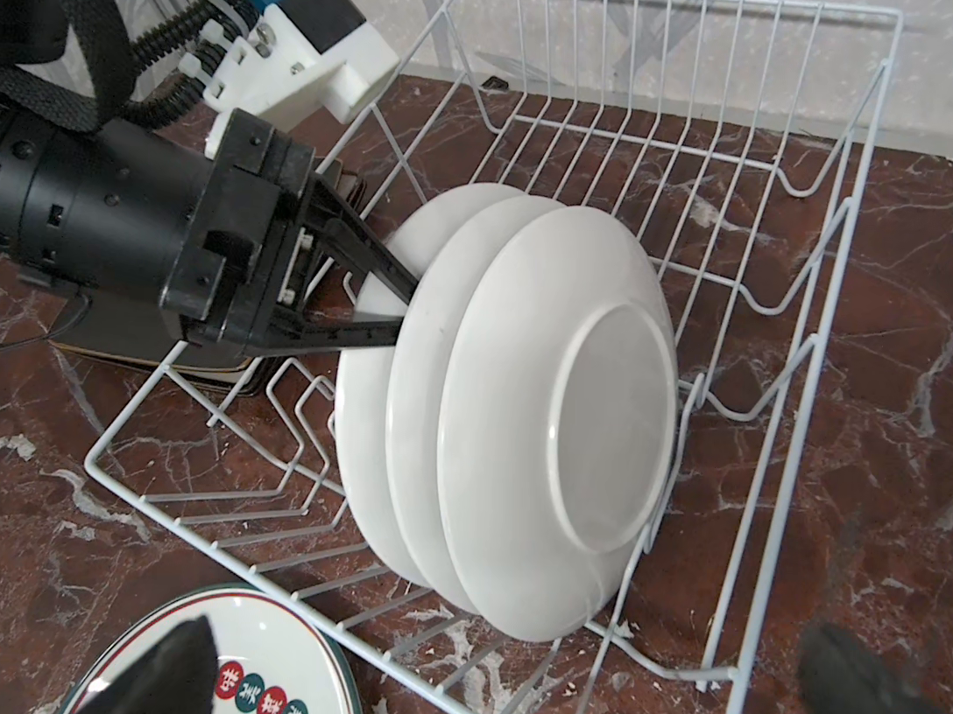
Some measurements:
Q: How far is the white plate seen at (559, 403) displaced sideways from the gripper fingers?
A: From here, 28 millimetres to the right.
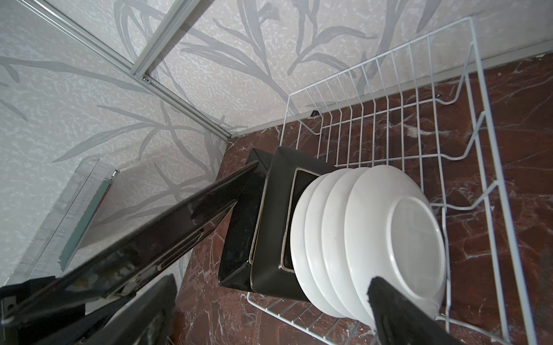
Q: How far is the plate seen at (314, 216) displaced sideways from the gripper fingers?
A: From here, 61 millimetres to the right.
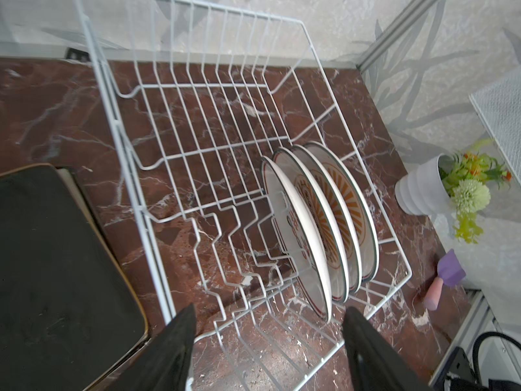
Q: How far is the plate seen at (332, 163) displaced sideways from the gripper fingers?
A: From here, 73 millimetres to the right.
